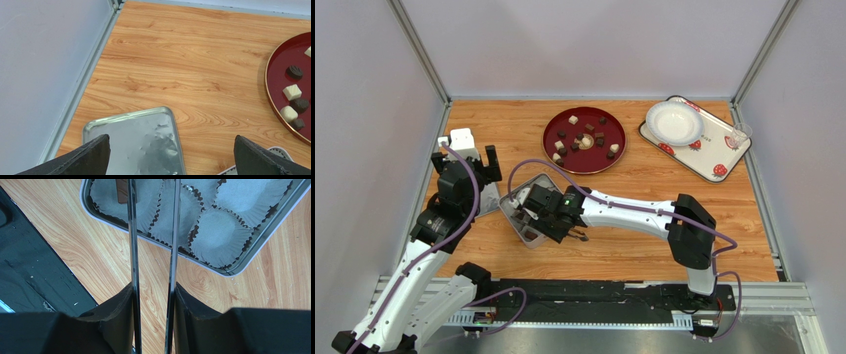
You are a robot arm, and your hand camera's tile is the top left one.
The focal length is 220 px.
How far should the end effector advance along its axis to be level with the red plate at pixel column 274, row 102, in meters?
Approximately 0.235 meters.
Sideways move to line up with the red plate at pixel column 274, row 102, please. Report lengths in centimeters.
Should be 20.9 centimeters to the right.
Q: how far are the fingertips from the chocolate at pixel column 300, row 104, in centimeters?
Around 38.4 centimeters to the chocolate at pixel column 300, row 104.
